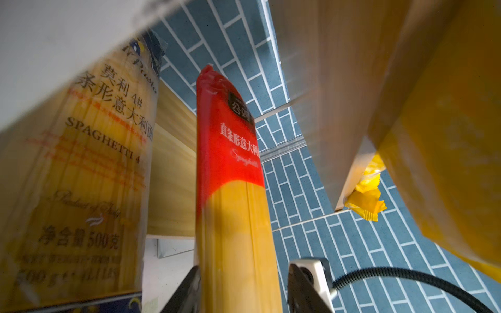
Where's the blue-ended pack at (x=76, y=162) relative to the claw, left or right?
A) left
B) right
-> A)
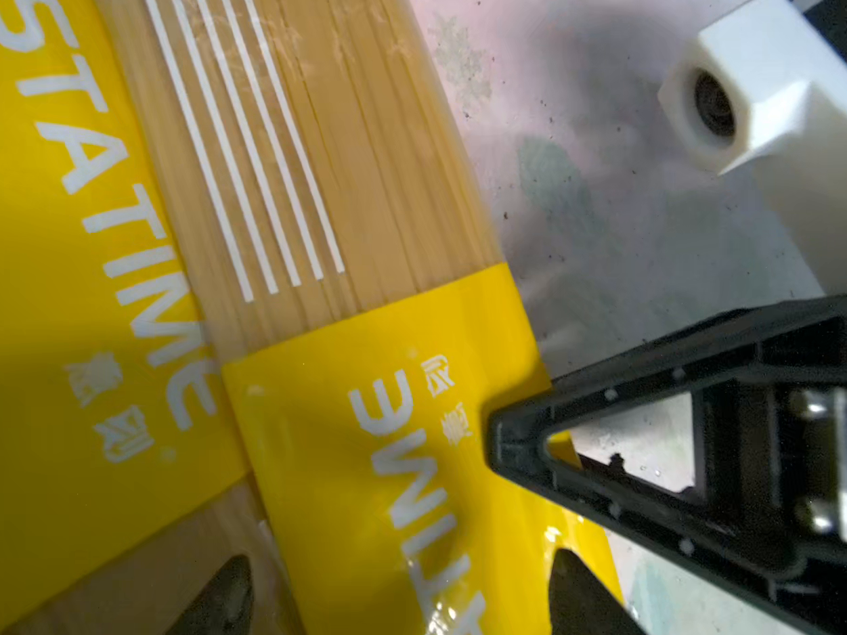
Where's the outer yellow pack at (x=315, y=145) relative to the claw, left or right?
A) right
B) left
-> B)
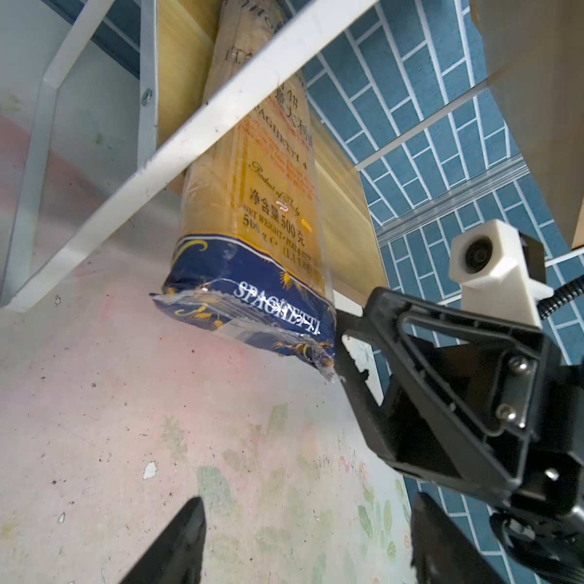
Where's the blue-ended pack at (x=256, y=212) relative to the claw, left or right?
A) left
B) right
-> A)
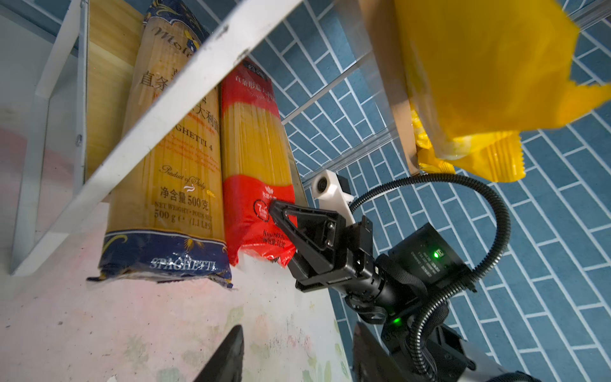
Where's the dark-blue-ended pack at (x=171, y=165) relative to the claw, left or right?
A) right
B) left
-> B)
